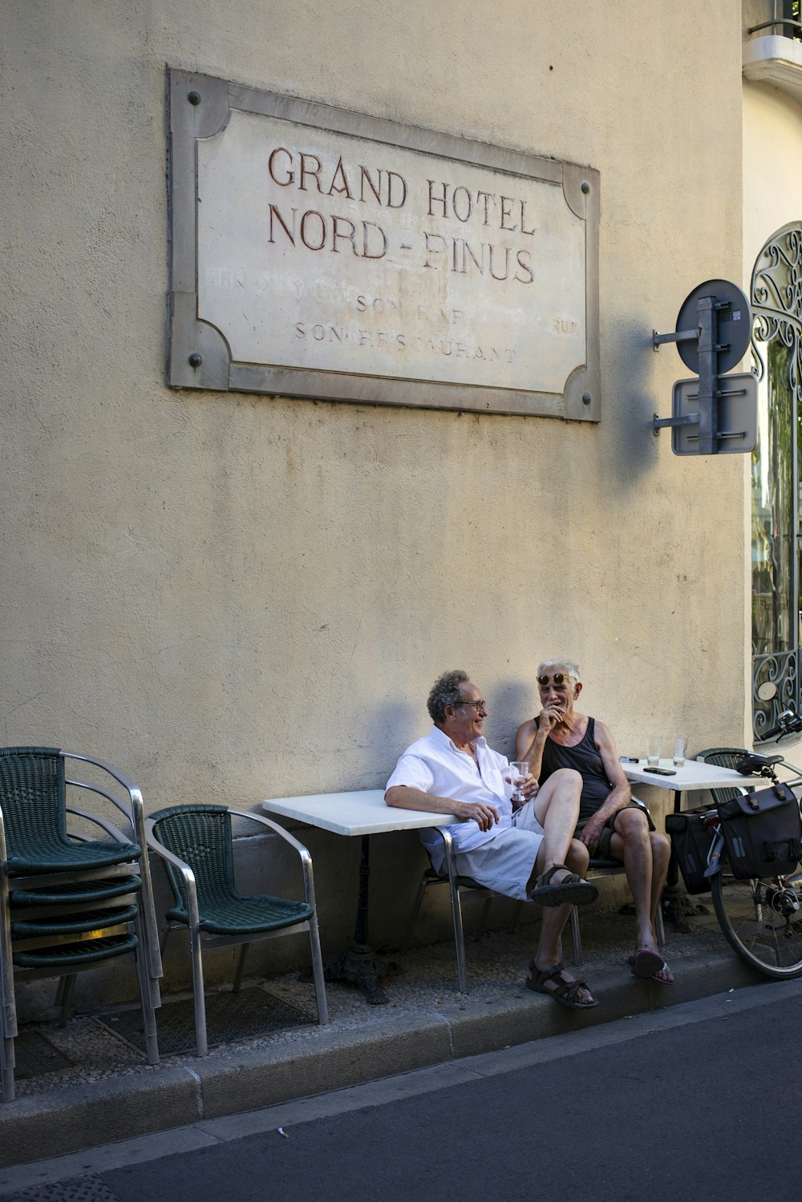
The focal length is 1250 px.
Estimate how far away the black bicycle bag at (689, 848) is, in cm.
584.8
